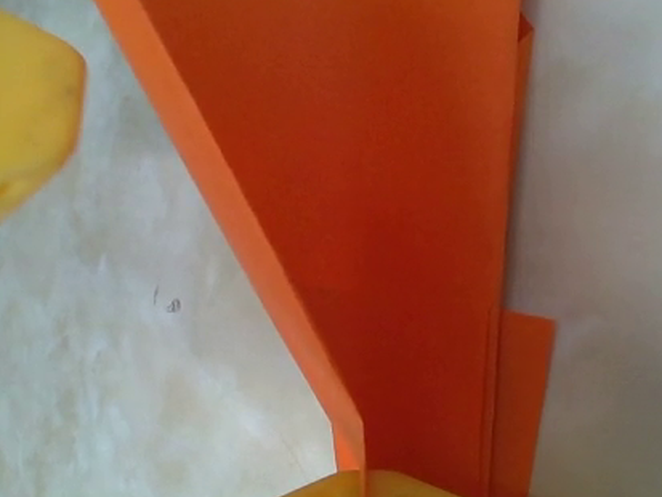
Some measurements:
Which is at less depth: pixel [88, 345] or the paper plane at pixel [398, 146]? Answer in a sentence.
The nearer to the camera, of pixel [88, 345] and the paper plane at pixel [398, 146], is the paper plane at pixel [398, 146].
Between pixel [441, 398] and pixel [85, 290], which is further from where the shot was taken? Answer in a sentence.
Out of pixel [85, 290] and pixel [441, 398], the one further from the camera is pixel [85, 290].
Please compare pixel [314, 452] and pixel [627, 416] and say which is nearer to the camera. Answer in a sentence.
Of pixel [314, 452] and pixel [627, 416], the shallower in depth is pixel [627, 416].
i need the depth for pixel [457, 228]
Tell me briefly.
Measured from the camera, pixel [457, 228] is 9.3 centimeters away.
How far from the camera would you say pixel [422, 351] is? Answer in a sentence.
Seen from the camera, pixel [422, 351] lies at a depth of 9.2 centimeters.
